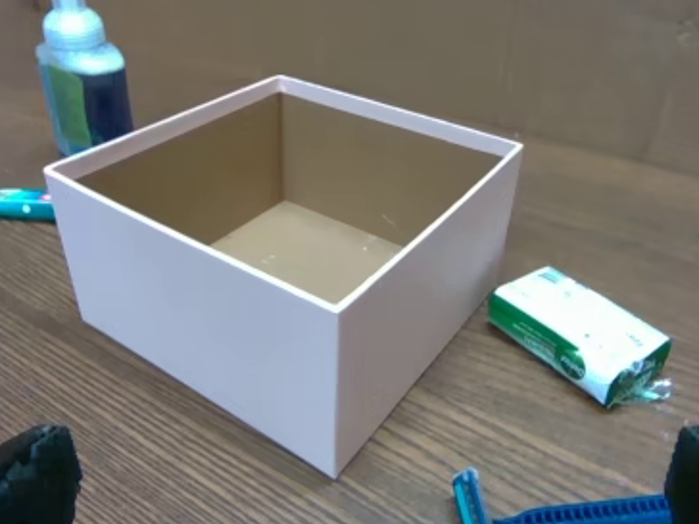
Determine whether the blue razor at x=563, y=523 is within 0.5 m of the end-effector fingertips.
Yes
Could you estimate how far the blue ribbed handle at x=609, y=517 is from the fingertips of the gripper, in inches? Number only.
8.8
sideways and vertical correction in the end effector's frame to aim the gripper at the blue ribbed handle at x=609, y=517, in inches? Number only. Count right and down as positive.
(4.2, 6.0)
